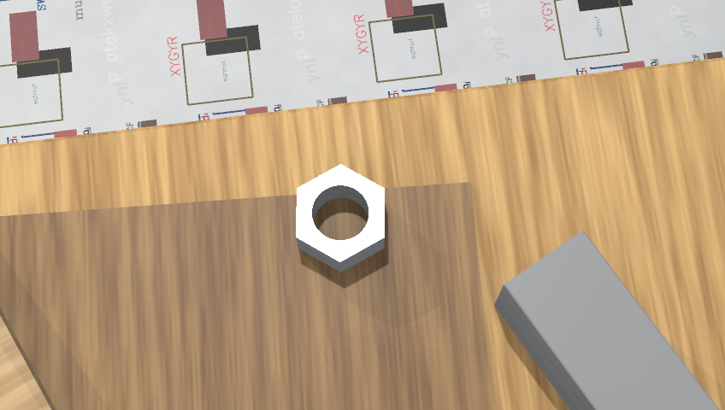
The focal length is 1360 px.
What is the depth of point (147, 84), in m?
1.202
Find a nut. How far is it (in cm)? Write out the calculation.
Location: (334, 189)
Opposite edges: (340, 164), (340, 272)
Size in pixels = 272 - 164 = 108 px
Physical size: about 3.9 cm
Distance from the camera = focal length * physical size / size in pixels = 1360 * 3.9 / 108 = 49.1 cm
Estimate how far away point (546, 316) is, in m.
0.464
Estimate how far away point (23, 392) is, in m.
0.482
